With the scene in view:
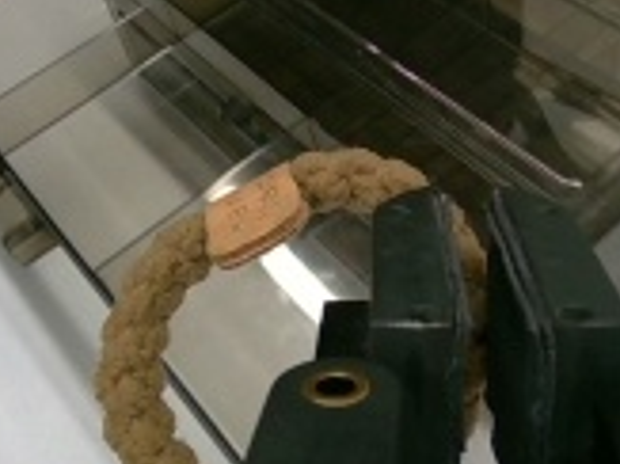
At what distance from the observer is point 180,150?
1.120 ft

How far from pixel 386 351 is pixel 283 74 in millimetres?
158

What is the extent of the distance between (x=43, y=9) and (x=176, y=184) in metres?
0.083

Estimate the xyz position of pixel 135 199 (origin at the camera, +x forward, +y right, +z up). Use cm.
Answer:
(32.9, -6.7, 1.3)

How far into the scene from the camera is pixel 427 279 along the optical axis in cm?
8.3

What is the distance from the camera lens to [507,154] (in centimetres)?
17.2

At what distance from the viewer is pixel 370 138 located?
0.203m

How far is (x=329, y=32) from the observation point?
0.203 meters

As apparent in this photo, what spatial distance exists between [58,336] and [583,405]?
0.819 feet

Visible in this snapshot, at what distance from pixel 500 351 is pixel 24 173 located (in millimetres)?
295

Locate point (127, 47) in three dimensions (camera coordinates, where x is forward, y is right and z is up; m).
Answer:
(0.271, -0.058, 0.060)

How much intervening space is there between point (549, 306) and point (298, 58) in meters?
0.155

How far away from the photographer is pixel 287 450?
6.3 cm

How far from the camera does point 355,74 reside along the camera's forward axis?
0.194 metres

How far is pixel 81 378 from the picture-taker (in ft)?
0.934

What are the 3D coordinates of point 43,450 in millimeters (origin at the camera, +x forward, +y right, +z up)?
(271, -82, -68)

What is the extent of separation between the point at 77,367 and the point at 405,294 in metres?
0.227

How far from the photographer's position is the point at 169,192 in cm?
32.8
